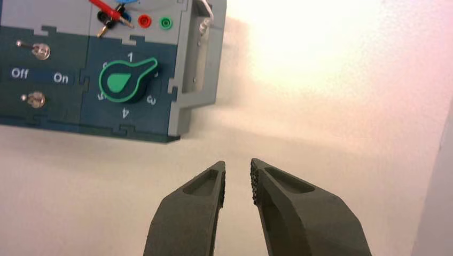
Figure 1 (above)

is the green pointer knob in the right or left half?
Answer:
left
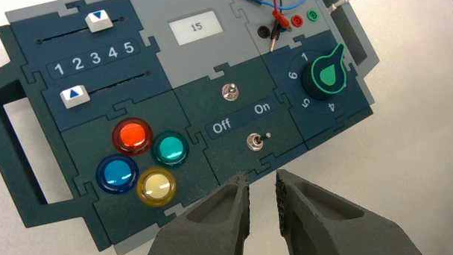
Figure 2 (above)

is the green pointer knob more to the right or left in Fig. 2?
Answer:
right
